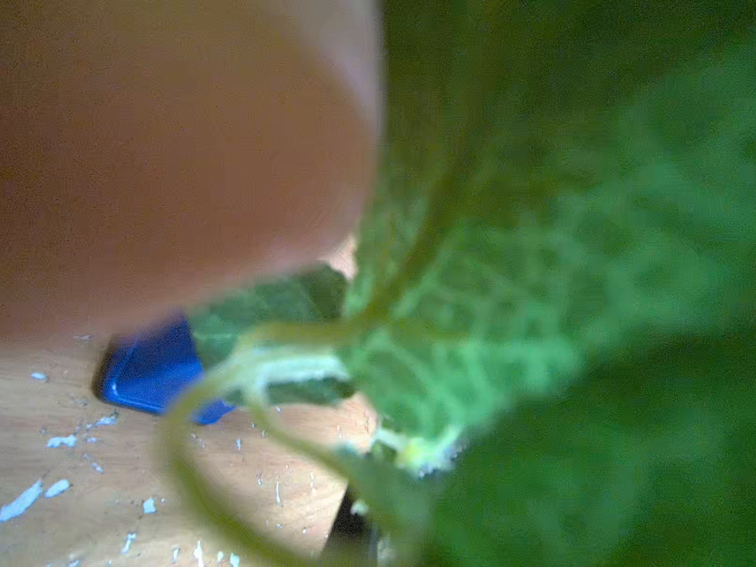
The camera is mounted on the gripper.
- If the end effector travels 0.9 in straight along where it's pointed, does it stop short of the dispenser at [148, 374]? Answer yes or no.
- yes
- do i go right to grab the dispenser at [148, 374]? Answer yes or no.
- no
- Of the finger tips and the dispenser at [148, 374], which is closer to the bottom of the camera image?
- the finger tips
